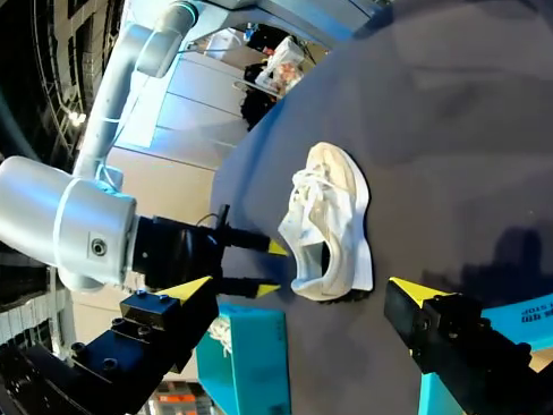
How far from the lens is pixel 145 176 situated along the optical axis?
2.075 metres

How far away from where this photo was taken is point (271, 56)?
2358 millimetres

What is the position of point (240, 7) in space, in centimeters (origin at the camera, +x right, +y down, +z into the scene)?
(-14.2, -66.2, 59.0)

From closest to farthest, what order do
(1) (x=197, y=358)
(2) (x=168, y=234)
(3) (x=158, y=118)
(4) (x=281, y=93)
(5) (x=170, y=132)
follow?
(2) (x=168, y=234) < (1) (x=197, y=358) < (3) (x=158, y=118) < (5) (x=170, y=132) < (4) (x=281, y=93)

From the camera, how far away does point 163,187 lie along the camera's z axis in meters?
2.177

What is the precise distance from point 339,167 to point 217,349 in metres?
0.755

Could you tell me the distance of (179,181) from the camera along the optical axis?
7.418ft

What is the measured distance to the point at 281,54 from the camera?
2177 millimetres

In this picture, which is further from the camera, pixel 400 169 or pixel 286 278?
pixel 286 278

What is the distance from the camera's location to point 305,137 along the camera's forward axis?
579 mm

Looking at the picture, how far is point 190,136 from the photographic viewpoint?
91.84 inches

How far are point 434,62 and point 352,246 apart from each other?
34.2 cm

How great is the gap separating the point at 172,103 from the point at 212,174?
927 mm

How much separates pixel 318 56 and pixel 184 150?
1.667 meters

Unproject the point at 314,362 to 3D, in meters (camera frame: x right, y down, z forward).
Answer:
(0.070, 0.326, 0.422)

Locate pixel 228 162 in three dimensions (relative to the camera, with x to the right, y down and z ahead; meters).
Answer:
(-0.225, -0.204, 1.084)

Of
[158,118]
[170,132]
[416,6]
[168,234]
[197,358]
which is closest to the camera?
[168,234]

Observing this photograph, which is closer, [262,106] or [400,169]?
[400,169]

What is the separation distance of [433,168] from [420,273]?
152 millimetres

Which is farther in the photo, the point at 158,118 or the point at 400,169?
the point at 158,118

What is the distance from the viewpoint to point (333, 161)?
1.301 feet

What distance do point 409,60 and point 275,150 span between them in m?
0.456

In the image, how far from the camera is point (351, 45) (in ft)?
1.545
